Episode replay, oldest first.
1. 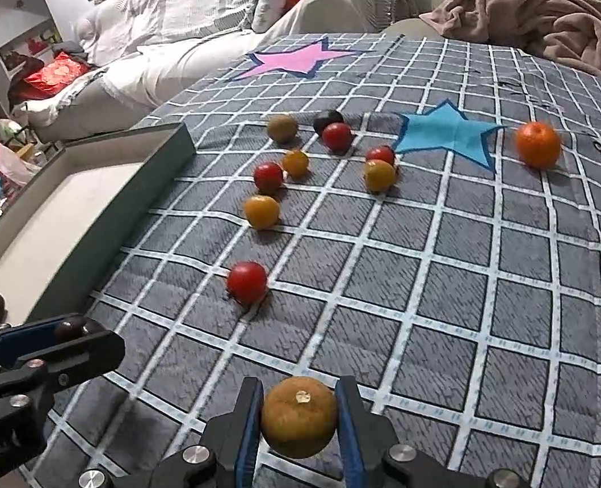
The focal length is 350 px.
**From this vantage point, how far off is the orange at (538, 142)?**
8.4 inches

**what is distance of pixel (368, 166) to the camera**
8.9 inches

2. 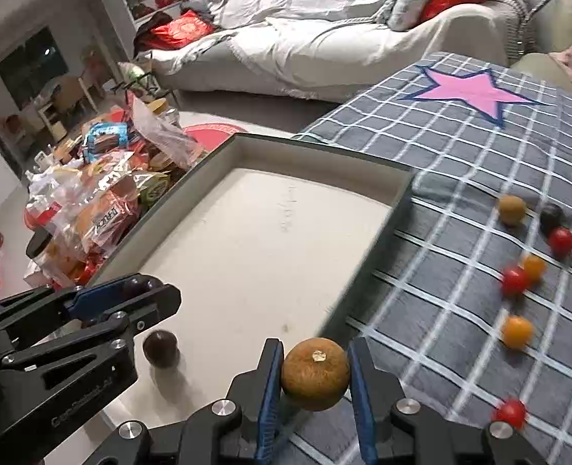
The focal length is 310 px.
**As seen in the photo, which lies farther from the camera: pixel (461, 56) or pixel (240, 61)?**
pixel (240, 61)

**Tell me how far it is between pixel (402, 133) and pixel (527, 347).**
10.6 inches

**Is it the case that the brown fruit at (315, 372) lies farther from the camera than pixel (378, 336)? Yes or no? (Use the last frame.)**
no

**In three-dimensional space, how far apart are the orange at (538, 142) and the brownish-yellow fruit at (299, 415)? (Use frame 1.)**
10.0 inches

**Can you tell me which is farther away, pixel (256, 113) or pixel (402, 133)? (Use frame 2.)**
pixel (256, 113)

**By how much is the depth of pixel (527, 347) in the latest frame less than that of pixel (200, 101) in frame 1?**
11.6 inches

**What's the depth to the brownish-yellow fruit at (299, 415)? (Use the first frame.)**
3.7 inches

